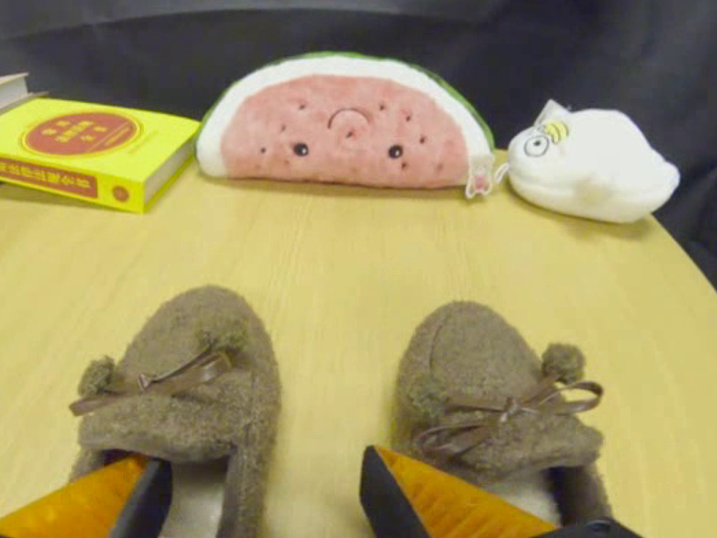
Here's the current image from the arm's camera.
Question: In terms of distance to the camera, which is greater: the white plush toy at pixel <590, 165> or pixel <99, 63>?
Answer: pixel <99, 63>

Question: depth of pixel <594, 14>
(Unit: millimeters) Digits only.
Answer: 573

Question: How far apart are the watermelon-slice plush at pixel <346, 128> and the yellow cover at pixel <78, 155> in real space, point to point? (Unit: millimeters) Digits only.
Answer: 272

